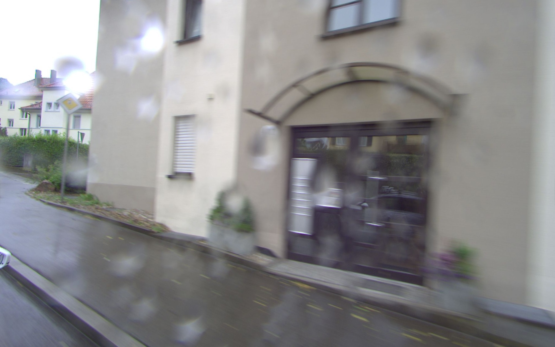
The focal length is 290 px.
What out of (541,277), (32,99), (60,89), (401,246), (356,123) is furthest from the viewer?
(32,99)

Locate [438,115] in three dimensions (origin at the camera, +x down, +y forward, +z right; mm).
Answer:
(-823, 3715, 2087)

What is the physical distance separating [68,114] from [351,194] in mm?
7394

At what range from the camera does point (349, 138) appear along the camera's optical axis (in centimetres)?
438

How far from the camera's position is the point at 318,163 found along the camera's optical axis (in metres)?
4.64

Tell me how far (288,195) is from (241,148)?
1220 millimetres

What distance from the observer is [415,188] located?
9.25 meters

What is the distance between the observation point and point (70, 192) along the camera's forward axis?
9317mm

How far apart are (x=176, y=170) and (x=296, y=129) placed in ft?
9.49

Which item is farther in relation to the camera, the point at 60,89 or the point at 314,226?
the point at 60,89

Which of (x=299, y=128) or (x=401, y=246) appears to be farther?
(x=401, y=246)

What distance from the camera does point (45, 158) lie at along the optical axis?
64.0 ft

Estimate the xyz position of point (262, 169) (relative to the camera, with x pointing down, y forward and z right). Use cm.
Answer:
(-20, 493, -28)

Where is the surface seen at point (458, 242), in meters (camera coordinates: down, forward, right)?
(0.72, 3.45, 2.18)

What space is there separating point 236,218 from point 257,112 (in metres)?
1.81

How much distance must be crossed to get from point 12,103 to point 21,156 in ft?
125

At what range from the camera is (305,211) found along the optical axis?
177 inches

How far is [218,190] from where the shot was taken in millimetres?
5374

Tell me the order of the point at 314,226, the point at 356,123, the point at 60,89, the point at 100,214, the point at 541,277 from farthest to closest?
the point at 60,89 → the point at 100,214 → the point at 314,226 → the point at 356,123 → the point at 541,277

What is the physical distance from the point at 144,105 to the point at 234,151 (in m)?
3.53

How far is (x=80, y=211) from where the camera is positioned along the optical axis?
6640 mm

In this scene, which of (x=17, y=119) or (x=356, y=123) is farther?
(x=17, y=119)

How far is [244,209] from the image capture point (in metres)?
4.81
